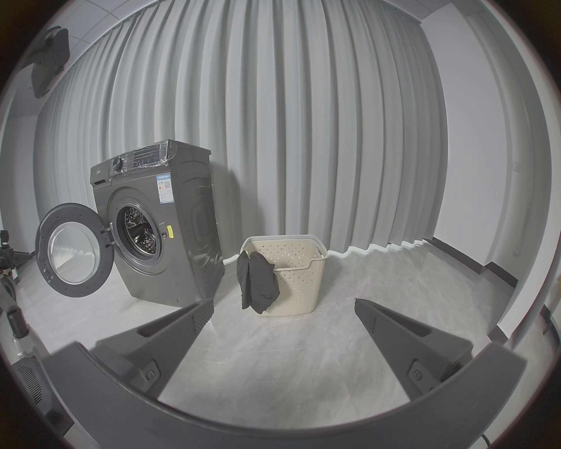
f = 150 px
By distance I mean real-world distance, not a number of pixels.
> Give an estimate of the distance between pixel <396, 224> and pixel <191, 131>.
1866 mm
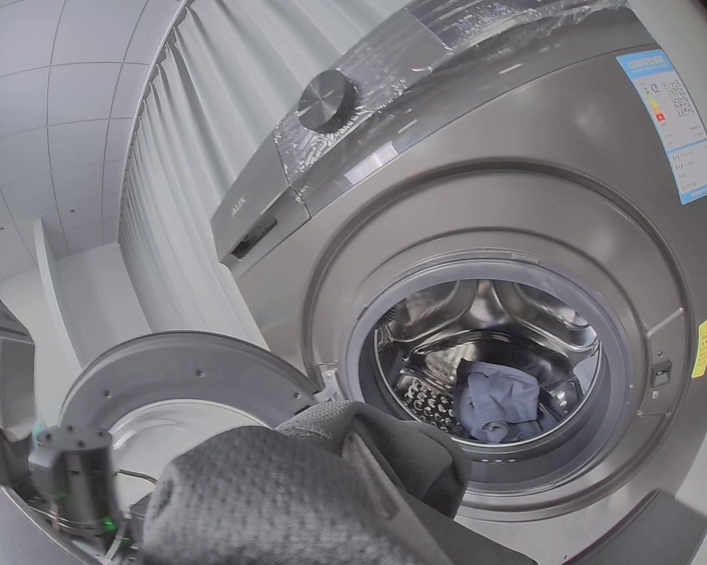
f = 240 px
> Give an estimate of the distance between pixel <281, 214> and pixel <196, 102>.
1478 mm
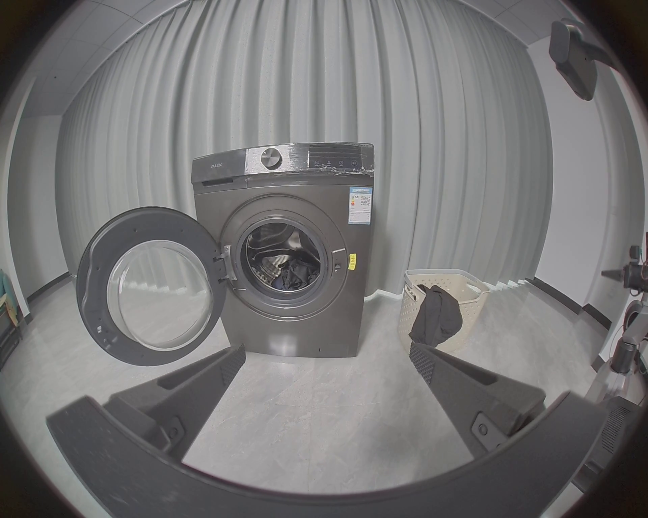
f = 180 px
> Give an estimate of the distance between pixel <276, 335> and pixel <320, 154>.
675 mm
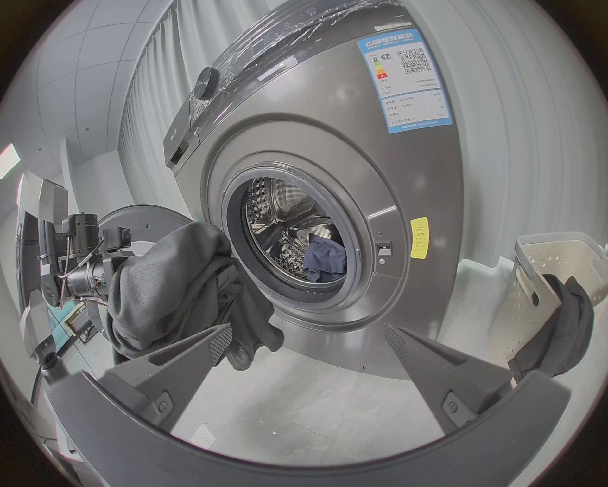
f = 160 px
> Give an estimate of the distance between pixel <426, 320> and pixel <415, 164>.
239 mm
